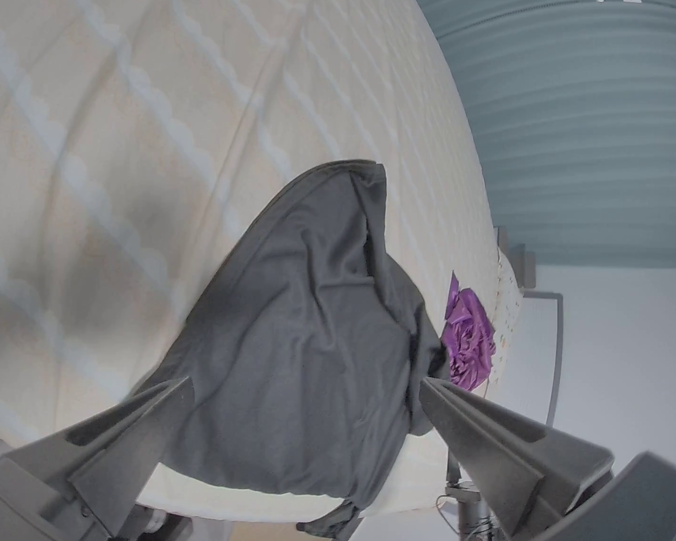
Give me the depth of the spot at pixel (218, 325). Measure in centimeters. Just the number. -> 16.2
Give me the depth of the spot at pixel (251, 85). Measure in centimeters. Just the number. -> 18.0
Give me the depth of the spot at pixel (264, 231). Measure in centimeters. Just the number. -> 19.3
Give me the depth of the spot at pixel (456, 403). Measure in centimeters. Just the number. -> 7.4
Give me the depth of the spot at pixel (329, 186). Measure in centimeters. Just the number. -> 25.0
